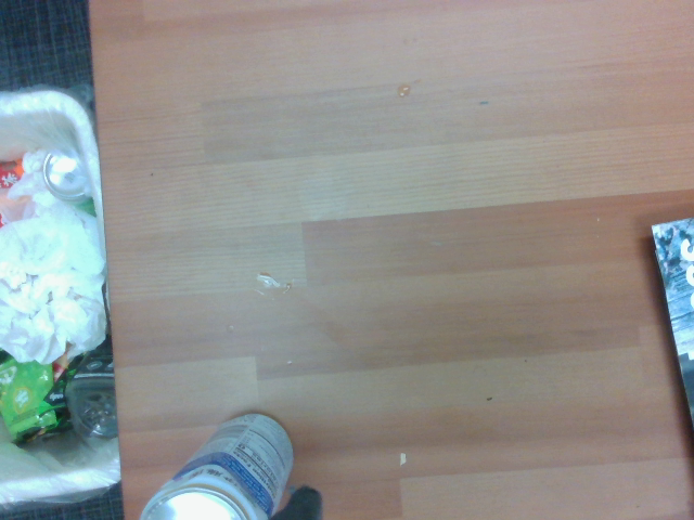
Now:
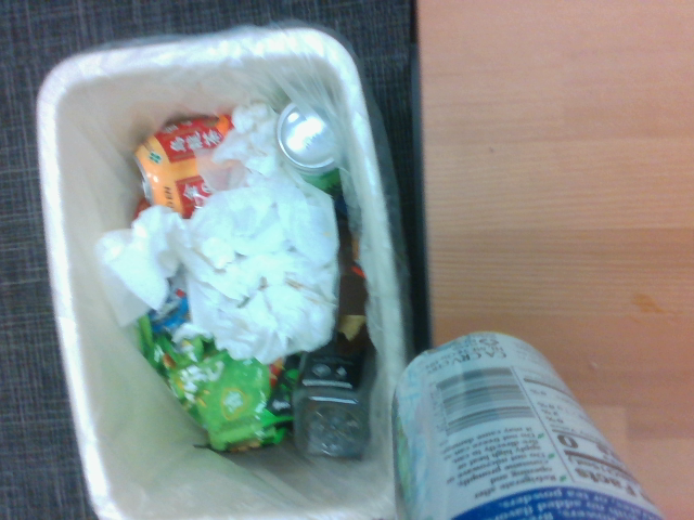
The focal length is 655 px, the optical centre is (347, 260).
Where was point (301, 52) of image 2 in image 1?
[43, 108]
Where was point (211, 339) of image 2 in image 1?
[4, 348]
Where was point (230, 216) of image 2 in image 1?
[18, 242]
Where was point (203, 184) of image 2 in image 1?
[2, 218]
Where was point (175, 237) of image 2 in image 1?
out of view
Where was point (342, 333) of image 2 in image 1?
hidden
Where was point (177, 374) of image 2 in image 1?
out of view
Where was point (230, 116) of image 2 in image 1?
[22, 160]
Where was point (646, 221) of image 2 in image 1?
[263, 221]
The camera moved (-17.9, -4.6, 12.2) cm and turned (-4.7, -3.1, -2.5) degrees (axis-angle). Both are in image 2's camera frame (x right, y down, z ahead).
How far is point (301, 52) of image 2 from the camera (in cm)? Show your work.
Match in image 1: (43, 108)
Lens distortion: small
Corrected for the turn = (43, 108) rotated by (4.7, 3.1, 2.5) degrees = (87, 42)
Parallax in x = 87 − 301 = -214 px
Pixels from centre = 87 − 347 = -260 px
Depth = (focal length × move right − pixels from centre × move ahead) ÷ parallax = (655 × (-17.9) − (-260) × 12.2) ÷ (-214) = (-11724.5 − (-3172)) ÷ (-214) = -8552.5 ÷ (-214) = 40.0 cm
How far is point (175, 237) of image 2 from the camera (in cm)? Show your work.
Match in image 1: out of view, so can't triangulate
Estimated depth ≈ 48.2 cm
